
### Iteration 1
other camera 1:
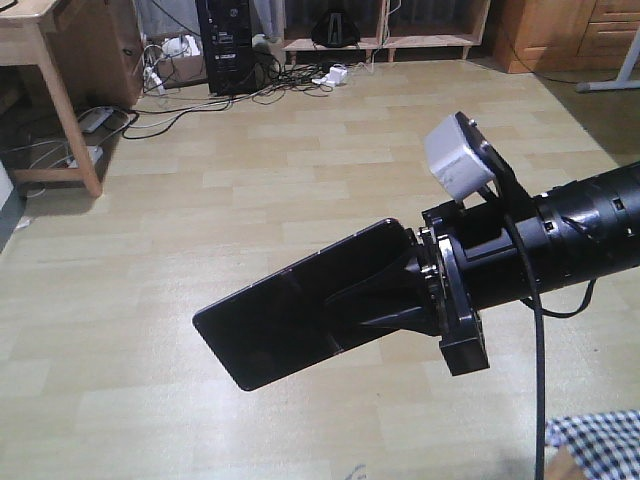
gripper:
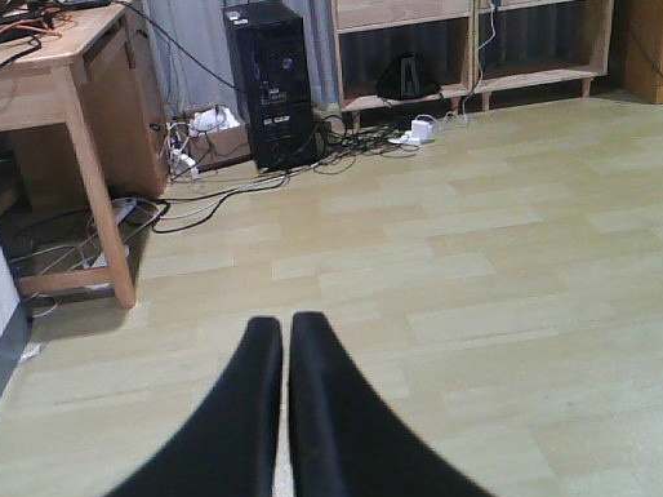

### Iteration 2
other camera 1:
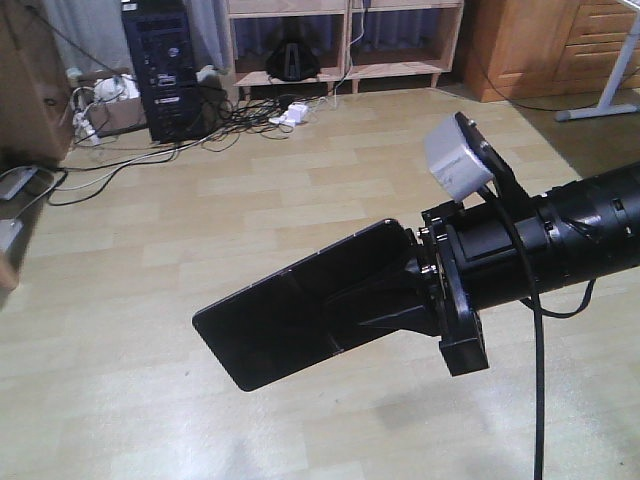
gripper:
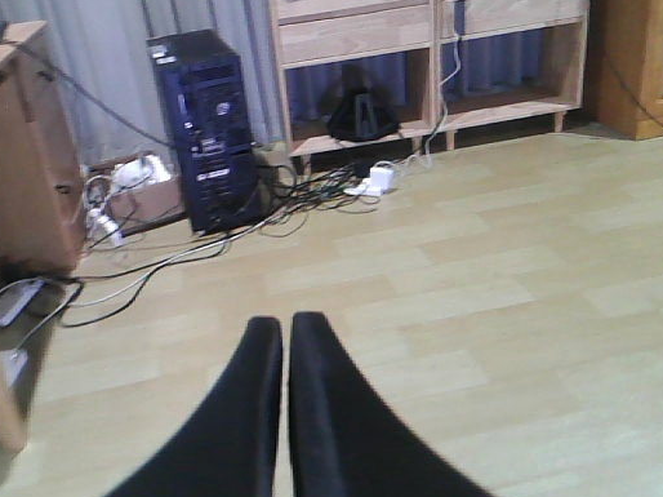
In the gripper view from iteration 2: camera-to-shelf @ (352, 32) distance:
2.3 metres
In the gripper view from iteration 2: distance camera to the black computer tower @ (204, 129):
2.0 metres
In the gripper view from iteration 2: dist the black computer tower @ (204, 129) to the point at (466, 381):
1.1 metres
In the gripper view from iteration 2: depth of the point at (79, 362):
1.6 metres
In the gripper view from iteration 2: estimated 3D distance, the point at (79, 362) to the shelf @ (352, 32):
1.4 metres
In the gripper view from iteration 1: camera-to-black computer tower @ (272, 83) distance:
2.4 metres
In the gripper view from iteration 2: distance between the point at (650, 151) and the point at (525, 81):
0.7 metres
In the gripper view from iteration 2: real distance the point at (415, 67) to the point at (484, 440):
1.6 metres
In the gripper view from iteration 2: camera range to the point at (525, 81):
2.9 metres
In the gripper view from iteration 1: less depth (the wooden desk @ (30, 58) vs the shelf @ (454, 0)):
the wooden desk
